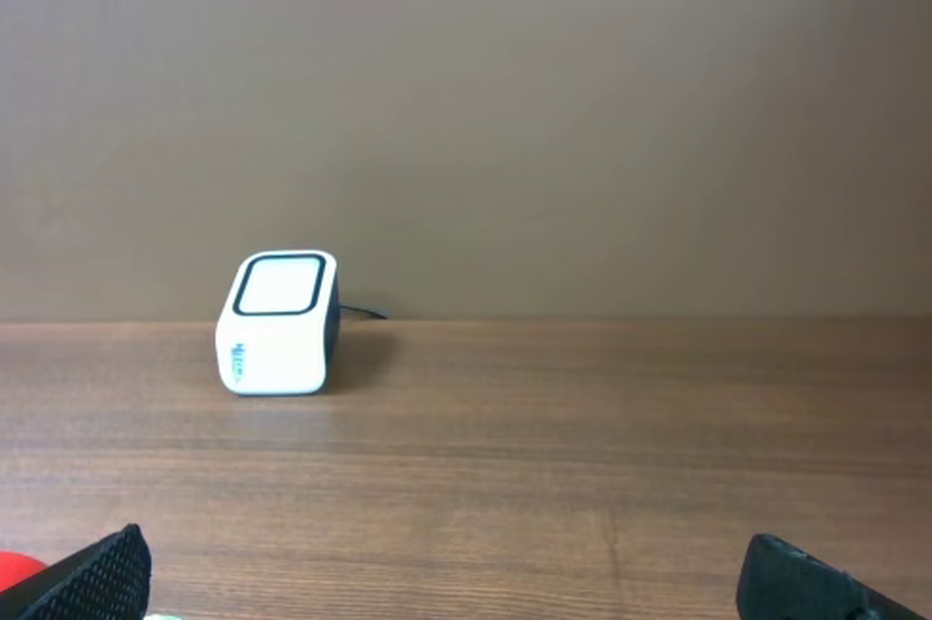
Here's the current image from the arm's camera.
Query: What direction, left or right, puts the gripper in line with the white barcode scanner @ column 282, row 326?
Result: left
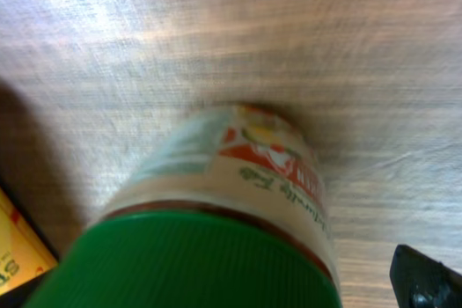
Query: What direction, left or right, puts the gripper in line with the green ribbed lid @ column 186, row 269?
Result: left
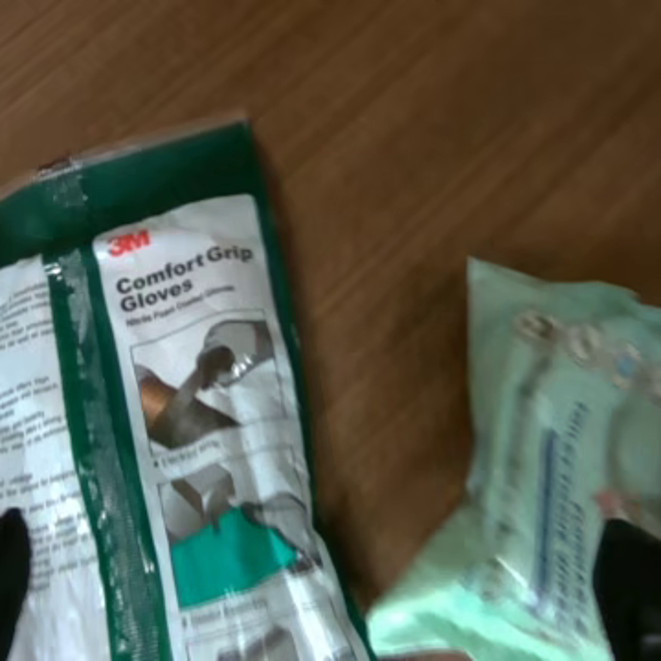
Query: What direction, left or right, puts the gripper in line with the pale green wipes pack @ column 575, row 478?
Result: right
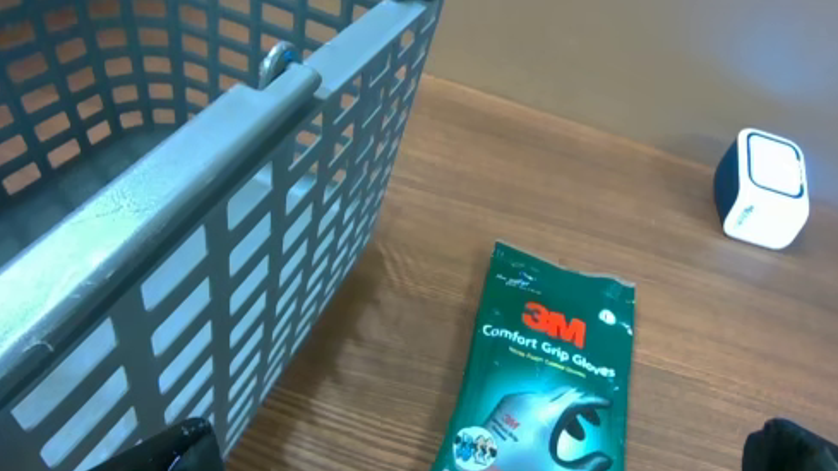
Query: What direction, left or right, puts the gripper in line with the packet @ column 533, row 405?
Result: right
